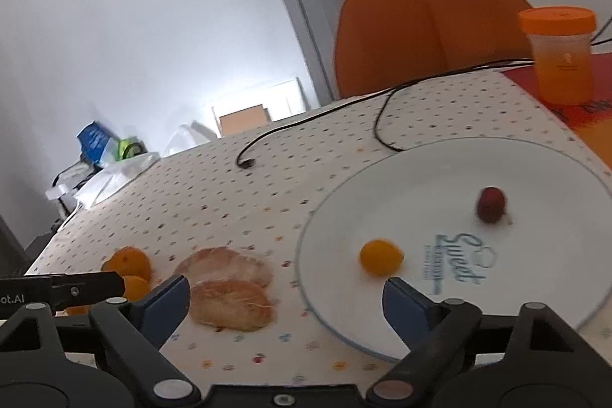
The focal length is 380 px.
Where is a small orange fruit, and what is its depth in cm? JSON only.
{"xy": [380, 257], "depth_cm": 23.1}
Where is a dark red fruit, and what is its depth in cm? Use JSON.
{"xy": [491, 204], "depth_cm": 22.9}
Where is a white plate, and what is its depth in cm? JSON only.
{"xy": [576, 181], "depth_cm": 19.7}
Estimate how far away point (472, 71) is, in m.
0.527
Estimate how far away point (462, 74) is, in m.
0.529
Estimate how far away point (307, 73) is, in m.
1.775
